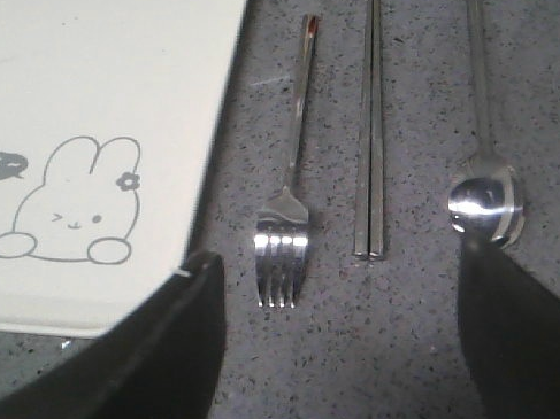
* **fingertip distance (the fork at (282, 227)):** 15.5 centimeters
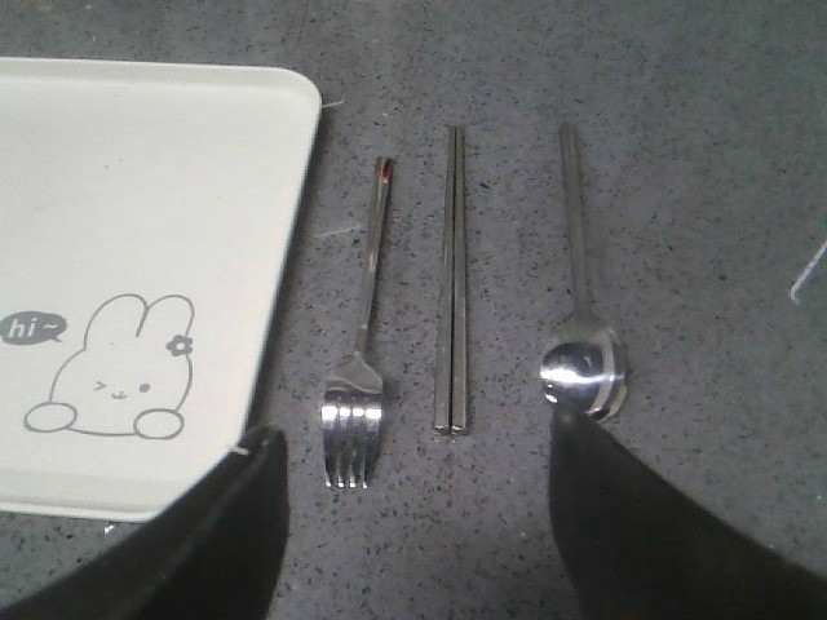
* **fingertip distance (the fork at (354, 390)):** 15.4 centimeters
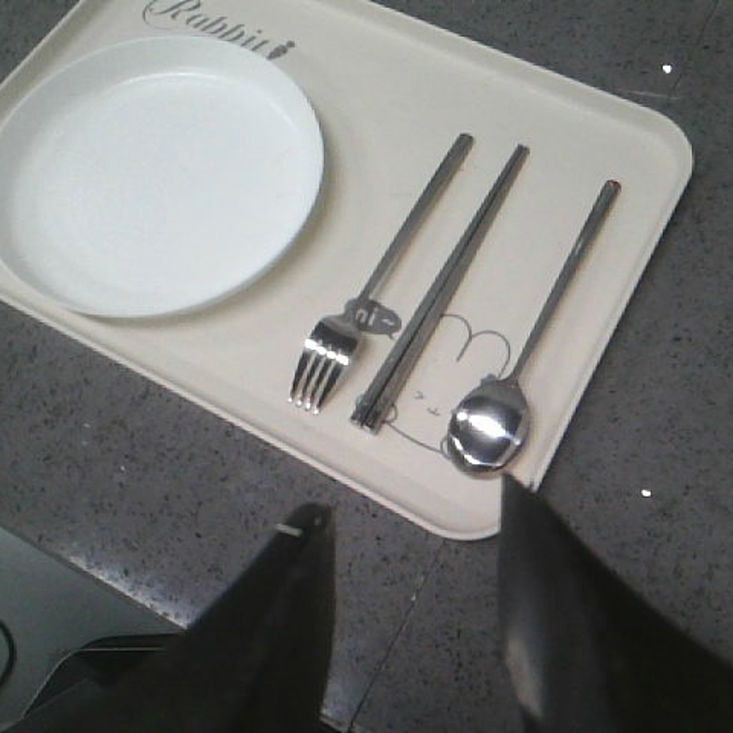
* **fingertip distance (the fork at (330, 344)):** 25.8 centimeters
